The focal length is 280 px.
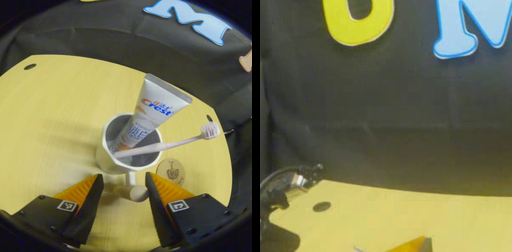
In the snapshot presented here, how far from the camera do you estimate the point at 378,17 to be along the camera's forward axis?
731 millimetres

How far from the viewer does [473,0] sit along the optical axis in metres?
0.528

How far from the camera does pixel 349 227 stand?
594mm

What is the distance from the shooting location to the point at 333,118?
93.6 cm

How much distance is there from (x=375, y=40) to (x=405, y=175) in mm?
455

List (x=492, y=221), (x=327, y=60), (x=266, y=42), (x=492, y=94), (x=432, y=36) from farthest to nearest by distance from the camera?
1. (x=266, y=42)
2. (x=327, y=60)
3. (x=432, y=36)
4. (x=492, y=94)
5. (x=492, y=221)

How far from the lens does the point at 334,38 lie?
85.6cm

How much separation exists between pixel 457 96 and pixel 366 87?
29.8 centimetres

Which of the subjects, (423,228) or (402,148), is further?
(402,148)

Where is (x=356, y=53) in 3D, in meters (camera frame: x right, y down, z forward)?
(-0.100, -0.243, 0.809)

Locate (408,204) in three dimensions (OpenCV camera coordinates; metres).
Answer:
(0.047, 0.218, 0.645)

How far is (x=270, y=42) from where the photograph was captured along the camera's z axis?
1.035 meters

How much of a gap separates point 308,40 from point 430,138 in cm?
61.8

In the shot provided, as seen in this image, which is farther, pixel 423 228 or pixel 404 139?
pixel 404 139

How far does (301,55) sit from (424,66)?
550 millimetres

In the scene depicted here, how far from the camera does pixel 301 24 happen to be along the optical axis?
3.110ft

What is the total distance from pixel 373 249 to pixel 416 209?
170 millimetres

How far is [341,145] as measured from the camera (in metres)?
0.941

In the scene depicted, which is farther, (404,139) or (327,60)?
(327,60)

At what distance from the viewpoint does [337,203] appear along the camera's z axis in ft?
2.380

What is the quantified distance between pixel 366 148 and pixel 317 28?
50.0cm

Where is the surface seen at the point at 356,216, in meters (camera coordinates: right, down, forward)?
(-0.083, 0.245, 0.635)

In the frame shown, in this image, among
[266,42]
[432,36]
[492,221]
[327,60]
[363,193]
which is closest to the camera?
[492,221]
